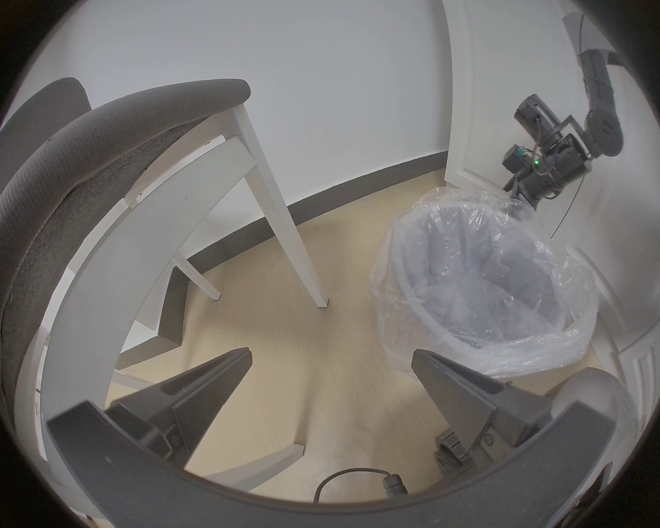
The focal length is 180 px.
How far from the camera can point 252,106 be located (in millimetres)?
358

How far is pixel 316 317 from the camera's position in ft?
1.396

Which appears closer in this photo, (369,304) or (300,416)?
(300,416)

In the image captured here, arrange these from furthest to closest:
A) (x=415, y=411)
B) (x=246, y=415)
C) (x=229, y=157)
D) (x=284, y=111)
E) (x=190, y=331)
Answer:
(x=190, y=331) > (x=284, y=111) > (x=246, y=415) > (x=415, y=411) > (x=229, y=157)

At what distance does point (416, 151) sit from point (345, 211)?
426mm

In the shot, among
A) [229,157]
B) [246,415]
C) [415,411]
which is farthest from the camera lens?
[246,415]

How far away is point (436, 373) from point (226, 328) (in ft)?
1.758

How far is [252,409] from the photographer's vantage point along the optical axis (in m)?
0.305

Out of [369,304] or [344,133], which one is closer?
[369,304]

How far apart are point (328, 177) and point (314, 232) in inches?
8.06

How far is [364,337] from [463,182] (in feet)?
1.872

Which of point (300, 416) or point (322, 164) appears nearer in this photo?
point (300, 416)

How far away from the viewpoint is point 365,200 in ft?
2.264

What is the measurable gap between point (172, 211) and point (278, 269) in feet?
1.545

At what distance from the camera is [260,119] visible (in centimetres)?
39.1

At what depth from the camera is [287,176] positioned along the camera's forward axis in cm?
54.1

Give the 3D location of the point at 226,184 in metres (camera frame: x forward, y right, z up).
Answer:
(0.135, -0.090, 0.070)

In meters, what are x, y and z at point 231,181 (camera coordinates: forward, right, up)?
(0.140, -0.089, 0.075)

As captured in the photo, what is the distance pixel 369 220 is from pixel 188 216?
576 millimetres

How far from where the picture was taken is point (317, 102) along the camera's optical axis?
411 millimetres

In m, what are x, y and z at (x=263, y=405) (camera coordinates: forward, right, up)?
(0.309, -0.143, -0.308)

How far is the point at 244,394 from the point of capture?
32.9 centimetres

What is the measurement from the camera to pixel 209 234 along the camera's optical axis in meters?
0.551
